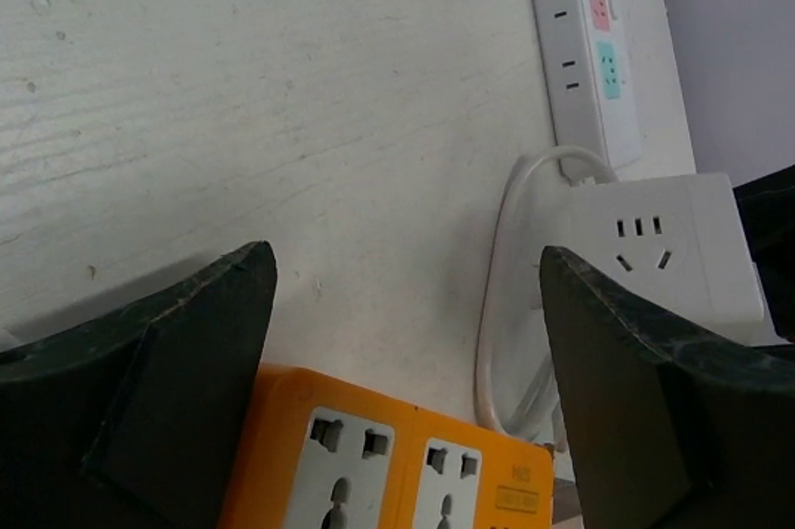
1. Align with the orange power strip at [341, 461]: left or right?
Pretty sure it's left.
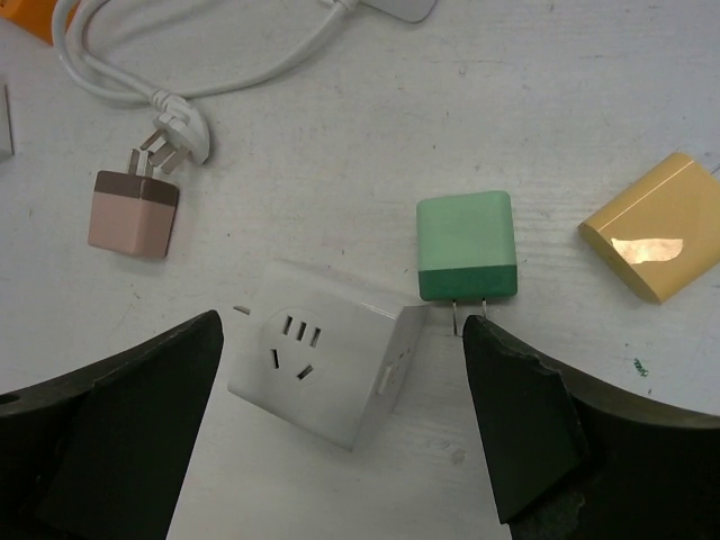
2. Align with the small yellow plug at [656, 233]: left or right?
Pretty sure it's right.
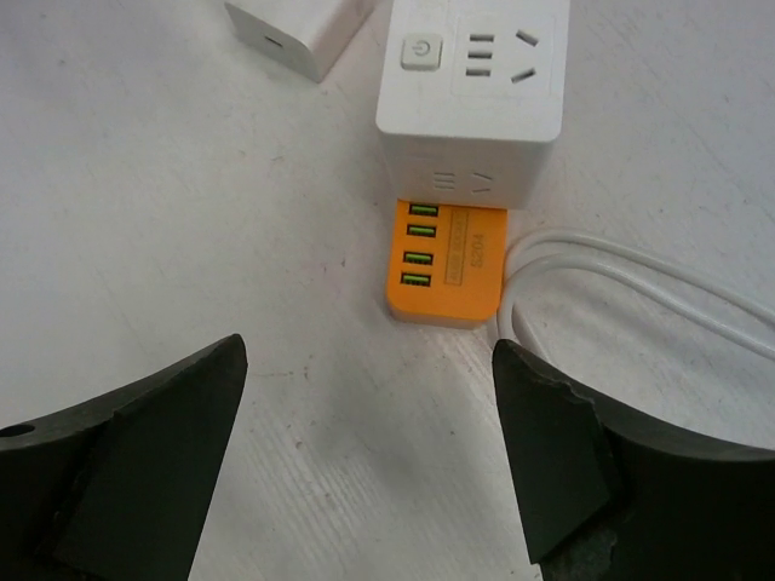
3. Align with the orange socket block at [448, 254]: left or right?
Pretty sure it's right.
